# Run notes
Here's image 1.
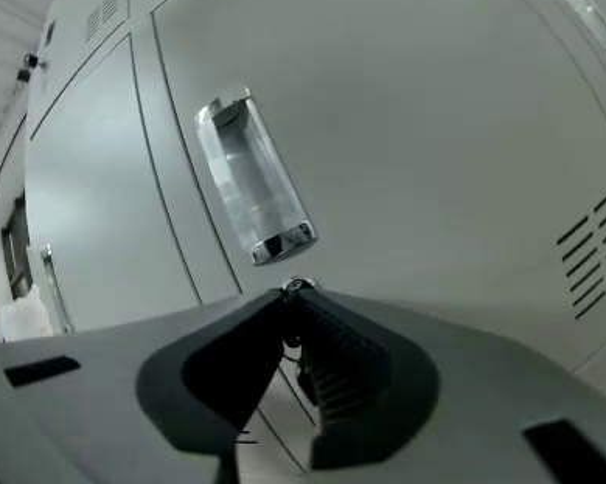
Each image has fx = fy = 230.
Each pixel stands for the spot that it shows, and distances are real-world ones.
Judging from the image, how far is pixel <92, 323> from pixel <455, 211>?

roughly 31.6 cm

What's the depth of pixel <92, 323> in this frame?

roughly 19.3 cm

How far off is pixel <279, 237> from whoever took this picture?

roughly 13.2 cm

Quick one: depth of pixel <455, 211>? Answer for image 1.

roughly 11.1 cm

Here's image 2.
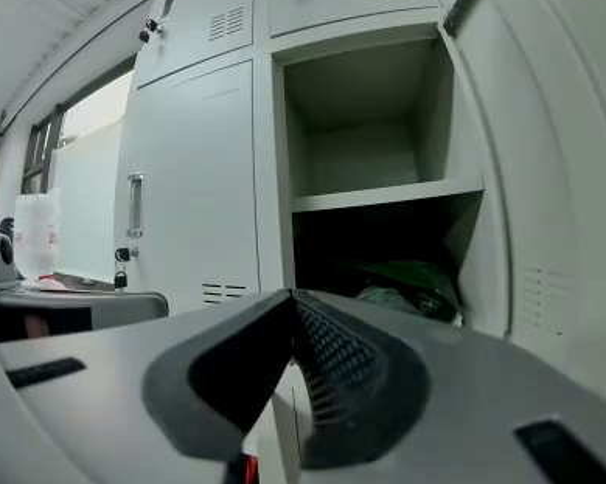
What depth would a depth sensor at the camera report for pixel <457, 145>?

roughly 32.0 cm

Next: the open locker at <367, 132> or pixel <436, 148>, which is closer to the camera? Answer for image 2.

pixel <436, 148>

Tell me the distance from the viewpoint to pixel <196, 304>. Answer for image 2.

roughly 32.2 cm

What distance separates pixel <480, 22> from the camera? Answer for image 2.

roughly 15.5 cm

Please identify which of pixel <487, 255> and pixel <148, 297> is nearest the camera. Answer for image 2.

pixel <148, 297>

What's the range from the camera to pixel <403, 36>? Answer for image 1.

roughly 9.8 cm

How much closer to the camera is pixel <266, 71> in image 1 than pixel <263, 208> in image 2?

16.4 cm

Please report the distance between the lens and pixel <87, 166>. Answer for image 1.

roughly 16.8 cm

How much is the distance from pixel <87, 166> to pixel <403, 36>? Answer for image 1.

roughly 28.3 cm

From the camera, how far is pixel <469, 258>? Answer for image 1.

roughly 11.4 cm

